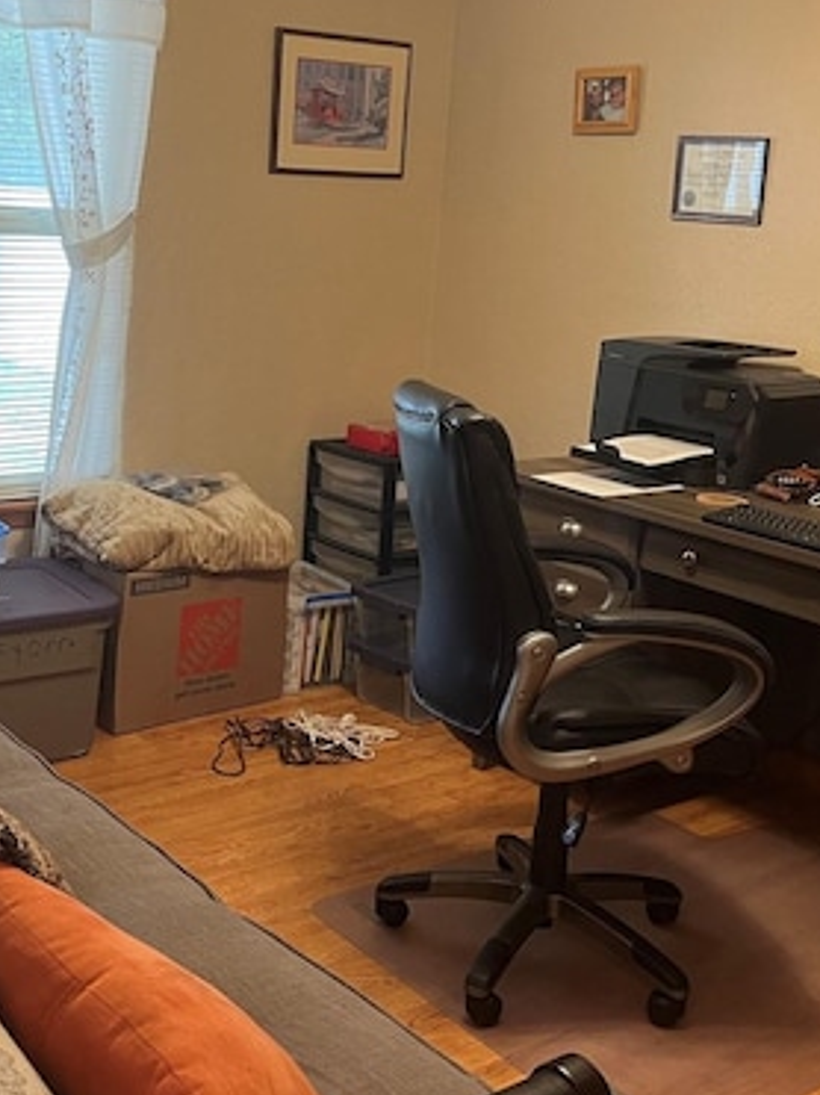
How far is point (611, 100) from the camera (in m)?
3.90
